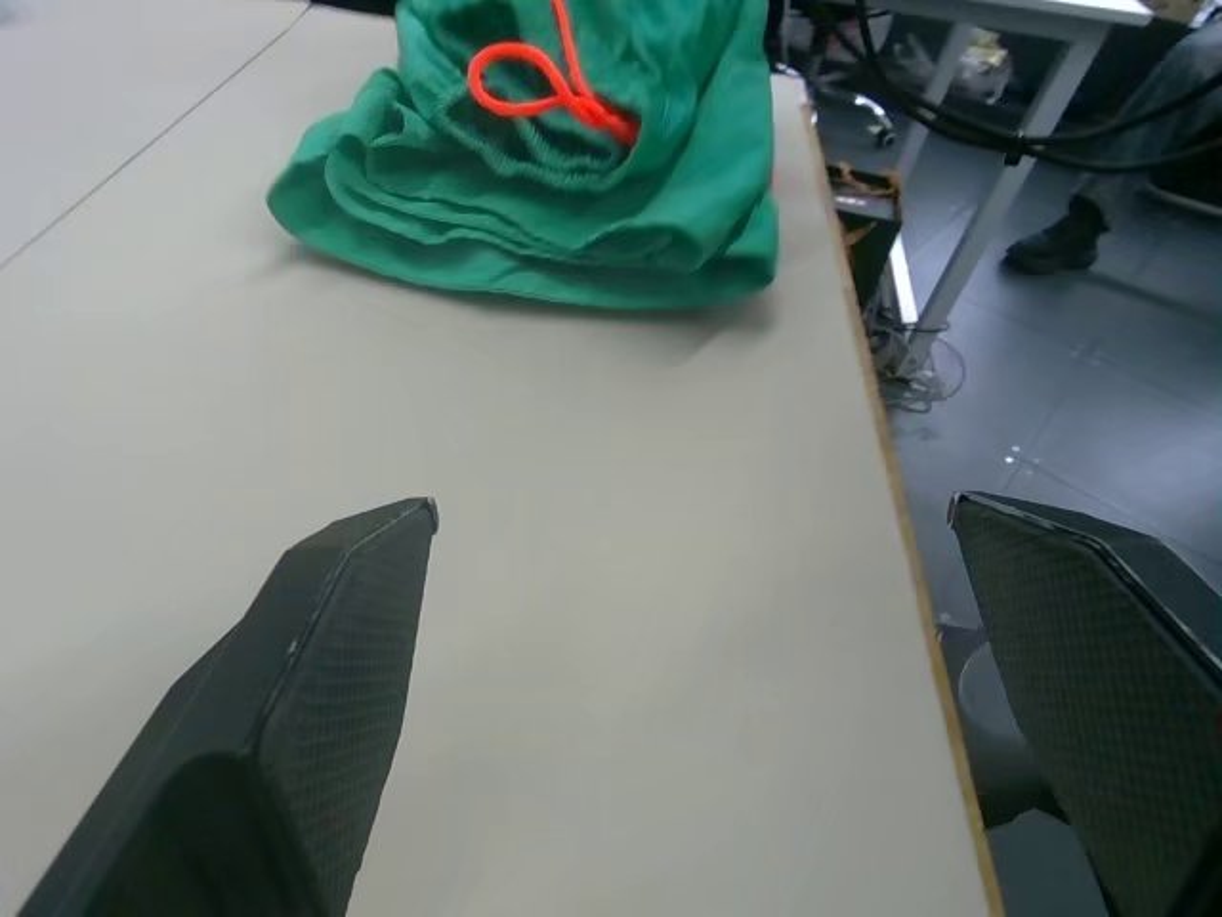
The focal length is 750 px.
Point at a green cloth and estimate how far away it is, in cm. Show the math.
Position in the image: (426, 190)
Endpoints: (294, 154), (772, 154)
Span in the image = 772 - 294 = 478 px
Real span ≈ 20.8 cm
Depth = focal length * real span / span in the image = 750 * 20.8 / 478 = 32.6 cm
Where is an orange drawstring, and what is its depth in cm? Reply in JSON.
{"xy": [583, 104], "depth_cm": 32.4}
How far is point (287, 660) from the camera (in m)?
0.06
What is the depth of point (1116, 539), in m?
0.07
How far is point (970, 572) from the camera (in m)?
0.10
